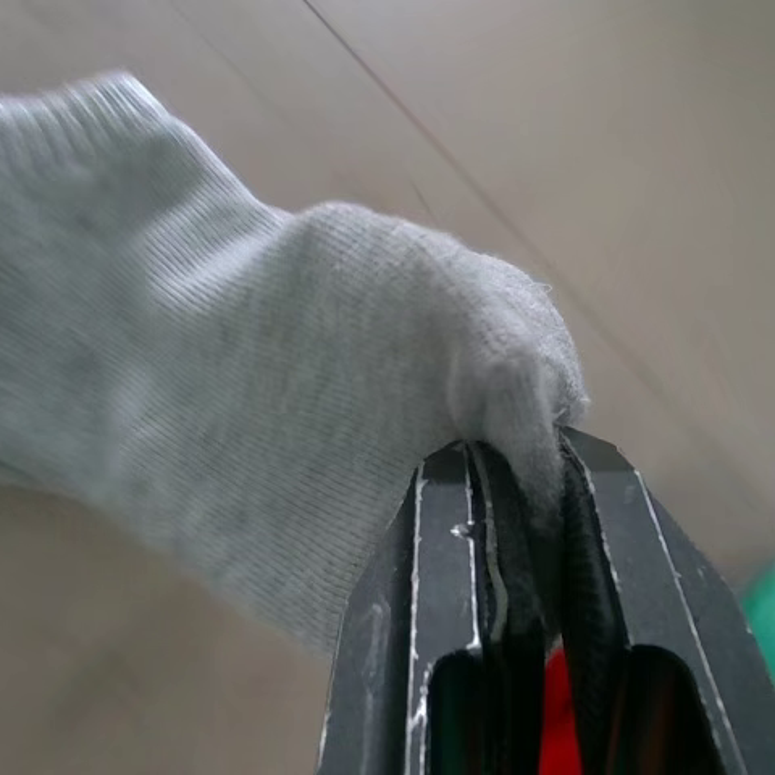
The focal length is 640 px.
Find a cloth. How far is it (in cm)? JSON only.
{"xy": [184, 356], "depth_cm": 11.7}
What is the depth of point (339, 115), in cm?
18.7
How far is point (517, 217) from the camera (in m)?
0.209
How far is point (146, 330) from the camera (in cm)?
12.0
